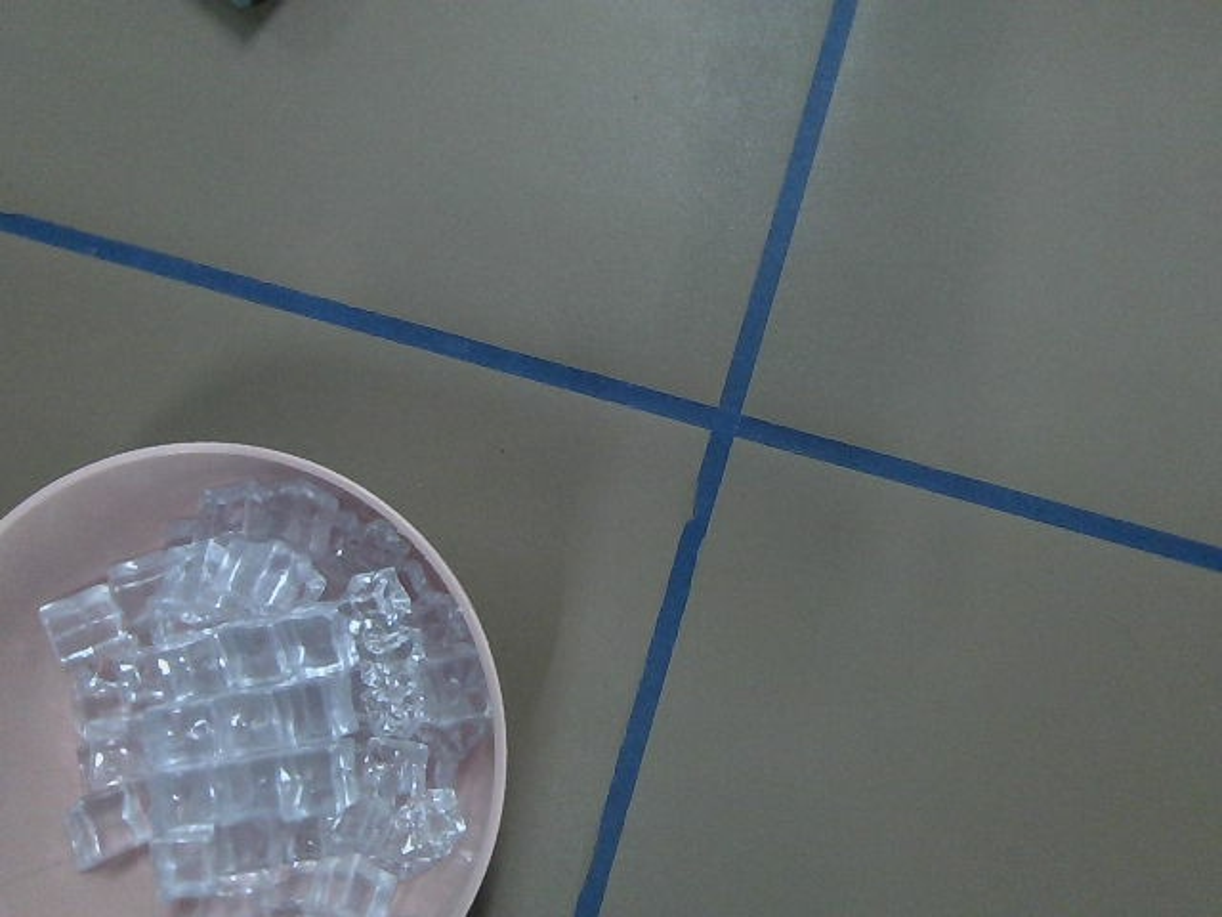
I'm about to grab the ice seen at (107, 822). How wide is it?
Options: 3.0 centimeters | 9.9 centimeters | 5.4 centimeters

3.0 centimeters

